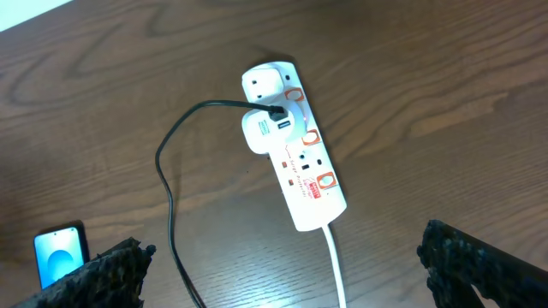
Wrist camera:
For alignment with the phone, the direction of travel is left.
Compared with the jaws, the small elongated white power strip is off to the right.
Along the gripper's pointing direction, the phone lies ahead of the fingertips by 8 inches.
